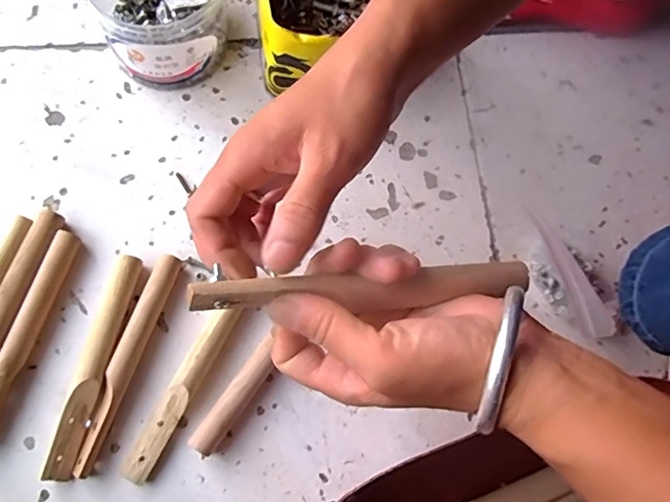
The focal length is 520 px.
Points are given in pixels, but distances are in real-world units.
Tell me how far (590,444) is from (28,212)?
1.443 ft

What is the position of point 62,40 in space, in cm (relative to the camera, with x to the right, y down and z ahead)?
(-26.5, -20.5, 48.6)

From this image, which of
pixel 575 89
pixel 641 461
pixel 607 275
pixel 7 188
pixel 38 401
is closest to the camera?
pixel 641 461

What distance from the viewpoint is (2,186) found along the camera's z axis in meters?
0.434

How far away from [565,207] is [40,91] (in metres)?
0.499

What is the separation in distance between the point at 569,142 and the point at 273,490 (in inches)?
16.24

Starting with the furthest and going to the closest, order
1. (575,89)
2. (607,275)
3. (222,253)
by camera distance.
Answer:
(575,89) > (607,275) > (222,253)

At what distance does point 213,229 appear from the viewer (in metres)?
0.247

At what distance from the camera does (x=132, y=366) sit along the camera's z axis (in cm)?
39.3

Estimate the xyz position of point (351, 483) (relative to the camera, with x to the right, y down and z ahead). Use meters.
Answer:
(0.012, 0.175, 0.394)

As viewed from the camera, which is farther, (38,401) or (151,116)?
(151,116)

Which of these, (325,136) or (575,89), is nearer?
(325,136)

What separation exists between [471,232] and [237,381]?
0.241 m

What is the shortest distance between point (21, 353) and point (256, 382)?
0.603 ft

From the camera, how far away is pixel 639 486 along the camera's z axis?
7.74 inches

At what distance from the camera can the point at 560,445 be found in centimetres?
21.0

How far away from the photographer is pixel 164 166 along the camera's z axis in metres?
0.459

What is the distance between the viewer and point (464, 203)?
19.02 inches

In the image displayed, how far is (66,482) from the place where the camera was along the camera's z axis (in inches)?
14.75

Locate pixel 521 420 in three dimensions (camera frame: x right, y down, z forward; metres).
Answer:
(0.075, 0.069, 0.217)

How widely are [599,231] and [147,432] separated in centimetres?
42.4

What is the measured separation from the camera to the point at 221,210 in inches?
9.68
